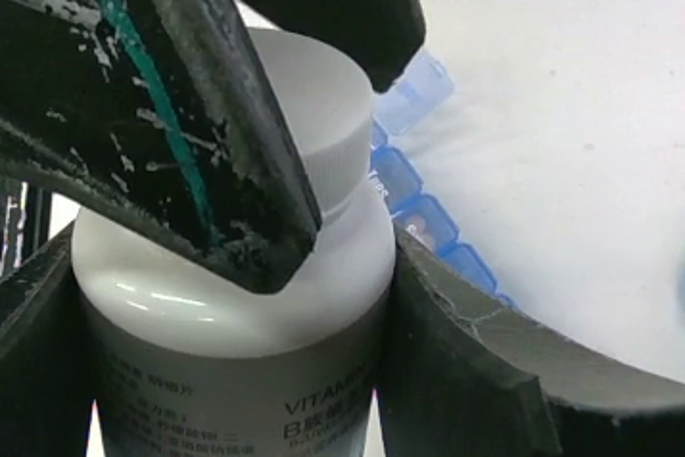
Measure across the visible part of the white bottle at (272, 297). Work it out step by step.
Physical size ≈ 4.2 cm
Edge pixels: (93, 324), (388, 281)
Size in pixels = √((388 − 93)² + (324 − 281)²) = 298 px
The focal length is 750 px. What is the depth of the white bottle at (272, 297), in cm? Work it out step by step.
Depth = focal length × physical size ÷ size in pixels = 750 × 4.2 ÷ 298 = 10.6 cm
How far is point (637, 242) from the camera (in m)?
0.355
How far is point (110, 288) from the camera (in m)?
0.102
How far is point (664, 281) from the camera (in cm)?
34.8
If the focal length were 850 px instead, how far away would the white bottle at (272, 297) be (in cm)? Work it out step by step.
Depth = focal length × physical size ÷ size in pixels = 850 × 4.2 ÷ 298 = 12.0 cm
